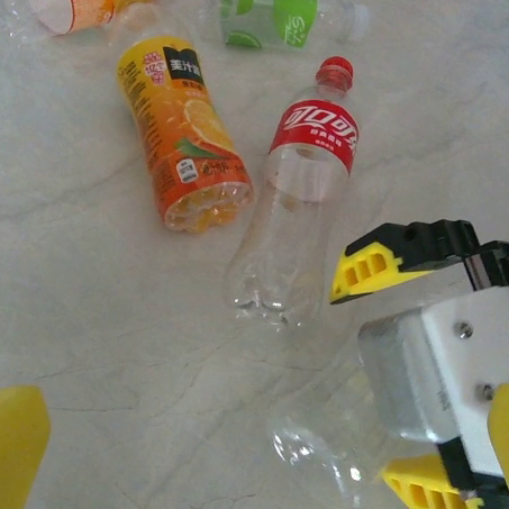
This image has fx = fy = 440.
(1) Roughly where is the red-capped bottle relative to the camera, in cm? Use x right, y down, z forward for the axes and give x, y, z.
Solution: (0.7, 2.1, 28.6)
